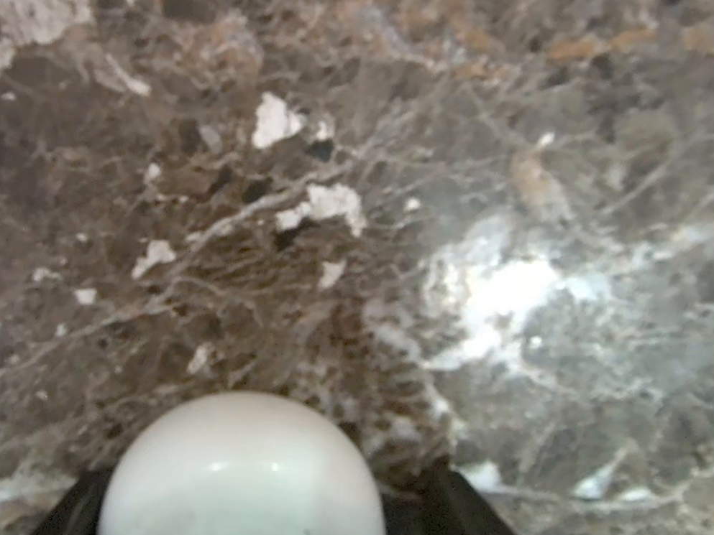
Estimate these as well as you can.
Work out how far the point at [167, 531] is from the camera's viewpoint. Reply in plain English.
The point at [167, 531] sits about 74 mm away.

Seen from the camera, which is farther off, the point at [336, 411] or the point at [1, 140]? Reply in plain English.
Farther: the point at [336, 411]

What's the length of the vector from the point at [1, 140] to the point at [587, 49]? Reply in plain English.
Close to 92 mm.

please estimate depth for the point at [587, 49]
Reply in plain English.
I'd estimate 78 mm.

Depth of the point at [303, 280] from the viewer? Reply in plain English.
About 84 mm from the camera.

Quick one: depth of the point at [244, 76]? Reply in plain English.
71 mm.

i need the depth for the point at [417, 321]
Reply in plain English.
It's about 89 mm away.

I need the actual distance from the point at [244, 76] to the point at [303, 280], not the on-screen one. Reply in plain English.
roughly 33 mm

